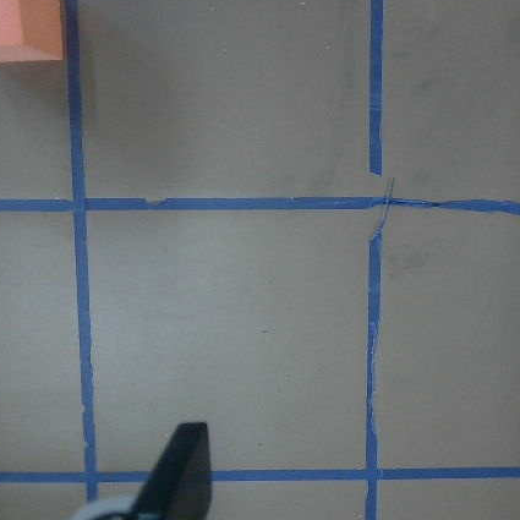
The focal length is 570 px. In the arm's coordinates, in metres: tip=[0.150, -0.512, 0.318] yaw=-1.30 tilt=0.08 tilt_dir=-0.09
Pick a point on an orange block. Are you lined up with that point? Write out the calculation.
Orange block: pixel (0, 3)
Where the gripper would land: (344, 285)
Offset right in the image ≈ -0.238 m
Offset up in the image ≈ 0.216 m
Image right, in the arm's axes = (cos(yaw), sin(yaw)) = (cos(-1.30), sin(-1.30)) = (0.267, -0.964)
Image up, in the arm's axes = (-sin(yaw), cos(yaw)) = (0.964, 0.267)
Move = offset right × image right + offset up × image up = -0.238 × (0.267, -0.964) + 0.216 × (0.964, 0.267) = (0.145, 0.287) m
Target = tip + move = (0.150, -0.512) + (0.145, 0.287) = (0.295, -0.225) m
Length of the move = √(0.145² + 0.287²) = 0.322 m
Lined up (within 0.02 m)? 0.322 ≥ 0.02, so no
